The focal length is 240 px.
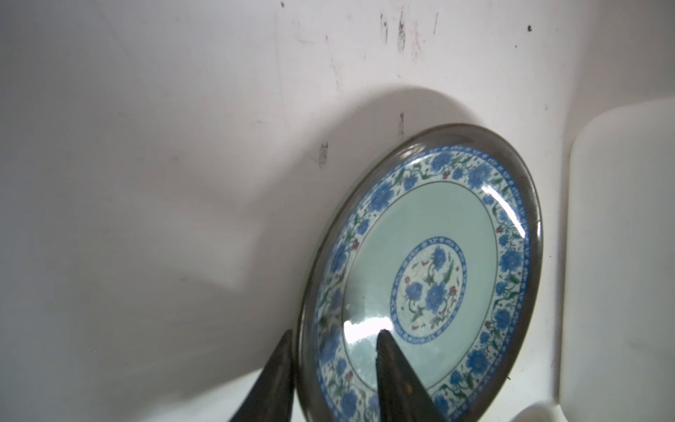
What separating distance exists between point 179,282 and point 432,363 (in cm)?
13.3

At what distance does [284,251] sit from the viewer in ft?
0.297

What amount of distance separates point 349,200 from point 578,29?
207 mm

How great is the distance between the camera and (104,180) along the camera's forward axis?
6.5cm

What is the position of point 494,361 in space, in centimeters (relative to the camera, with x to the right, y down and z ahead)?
(9.6, 8.8, 14.3)

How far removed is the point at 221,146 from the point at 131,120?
0.023 metres

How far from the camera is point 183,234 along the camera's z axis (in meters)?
0.075

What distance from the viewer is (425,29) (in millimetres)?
105

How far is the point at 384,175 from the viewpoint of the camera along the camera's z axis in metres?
0.091

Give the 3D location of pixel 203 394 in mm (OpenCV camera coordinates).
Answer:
(-48, 63, 85)

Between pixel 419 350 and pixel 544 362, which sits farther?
pixel 544 362

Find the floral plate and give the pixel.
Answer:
(419, 277)

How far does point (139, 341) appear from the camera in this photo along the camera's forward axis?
74 mm

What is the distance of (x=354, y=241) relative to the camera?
9.8 cm

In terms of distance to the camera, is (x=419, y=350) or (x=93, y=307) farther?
(x=419, y=350)

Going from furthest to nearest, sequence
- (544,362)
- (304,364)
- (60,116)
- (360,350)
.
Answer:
(544,362) > (360,350) > (304,364) > (60,116)

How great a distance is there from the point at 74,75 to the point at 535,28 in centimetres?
21.1

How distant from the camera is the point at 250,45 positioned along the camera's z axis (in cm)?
7.6
